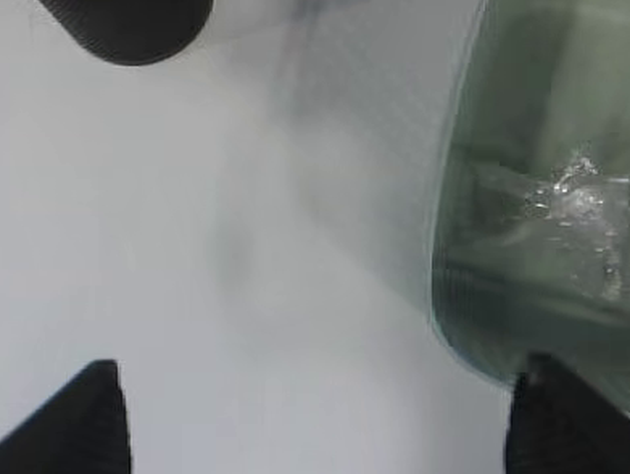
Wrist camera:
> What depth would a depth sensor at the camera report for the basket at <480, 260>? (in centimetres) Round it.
I'd estimate 37 centimetres.
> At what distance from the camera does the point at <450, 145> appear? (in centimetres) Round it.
Its depth is about 38 centimetres.
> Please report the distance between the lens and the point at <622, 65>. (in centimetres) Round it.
The point at <622, 65> sits about 39 centimetres away.
